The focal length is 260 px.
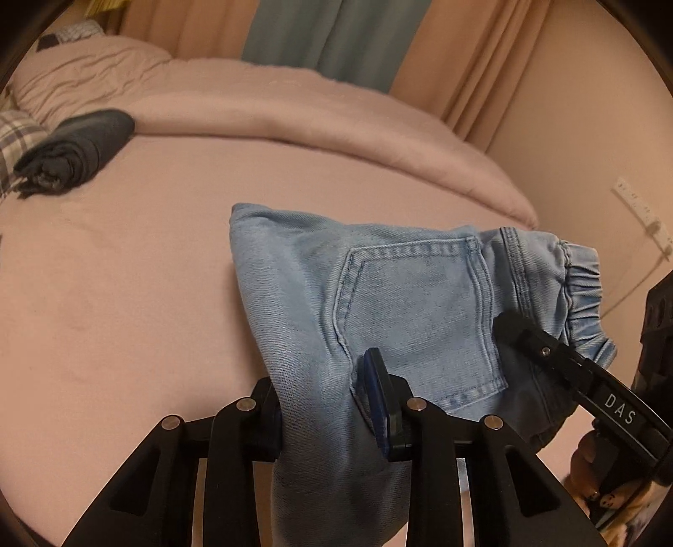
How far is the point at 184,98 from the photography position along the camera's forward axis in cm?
36.9

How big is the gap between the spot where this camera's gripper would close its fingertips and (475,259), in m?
0.102

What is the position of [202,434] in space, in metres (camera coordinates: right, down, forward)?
(-0.042, 0.047, 0.063)

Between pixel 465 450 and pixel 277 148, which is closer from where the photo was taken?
pixel 465 450

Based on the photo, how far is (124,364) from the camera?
145mm

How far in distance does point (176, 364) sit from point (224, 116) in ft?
1.556

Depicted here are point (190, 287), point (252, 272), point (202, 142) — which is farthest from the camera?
point (202, 142)

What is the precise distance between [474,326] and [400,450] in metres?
0.097

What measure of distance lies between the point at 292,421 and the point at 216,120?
1.782ft

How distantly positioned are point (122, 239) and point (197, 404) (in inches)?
8.17

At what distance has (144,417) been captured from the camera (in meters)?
0.129

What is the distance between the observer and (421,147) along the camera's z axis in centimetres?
53.1

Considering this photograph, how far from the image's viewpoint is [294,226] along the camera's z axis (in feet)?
0.471

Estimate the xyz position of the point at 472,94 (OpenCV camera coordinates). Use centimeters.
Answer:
(73.6, -103.3, 96.6)

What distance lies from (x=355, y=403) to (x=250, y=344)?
12.2cm

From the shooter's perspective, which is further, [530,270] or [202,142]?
[202,142]

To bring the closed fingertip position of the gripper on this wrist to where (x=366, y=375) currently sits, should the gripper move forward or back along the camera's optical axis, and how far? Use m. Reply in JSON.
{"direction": "back", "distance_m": 0.030}

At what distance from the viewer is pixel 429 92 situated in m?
1.009

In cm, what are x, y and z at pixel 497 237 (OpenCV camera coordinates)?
(10.5, -3.1, 14.2)

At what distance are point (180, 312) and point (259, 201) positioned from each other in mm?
191

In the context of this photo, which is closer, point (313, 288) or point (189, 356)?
point (313, 288)

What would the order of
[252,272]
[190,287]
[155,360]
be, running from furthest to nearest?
[190,287], [155,360], [252,272]

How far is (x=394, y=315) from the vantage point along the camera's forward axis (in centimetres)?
12.3

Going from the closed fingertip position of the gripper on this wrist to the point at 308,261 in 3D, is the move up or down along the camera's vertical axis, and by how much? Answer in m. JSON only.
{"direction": "up", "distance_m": 0.047}

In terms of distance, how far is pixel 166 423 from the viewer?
0.200ft

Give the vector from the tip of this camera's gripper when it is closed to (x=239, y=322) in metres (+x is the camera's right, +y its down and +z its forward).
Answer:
(-0.082, -0.004, 0.076)

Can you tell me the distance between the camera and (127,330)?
16.3cm
